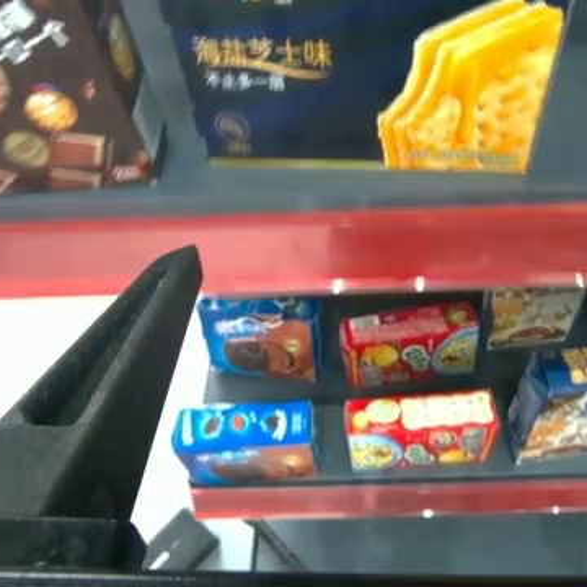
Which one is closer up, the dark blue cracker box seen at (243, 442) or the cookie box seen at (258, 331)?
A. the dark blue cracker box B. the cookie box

A

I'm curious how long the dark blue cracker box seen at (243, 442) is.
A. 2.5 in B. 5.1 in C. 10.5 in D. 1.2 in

B

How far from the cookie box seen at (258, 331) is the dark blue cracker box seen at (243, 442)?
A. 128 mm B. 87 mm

A

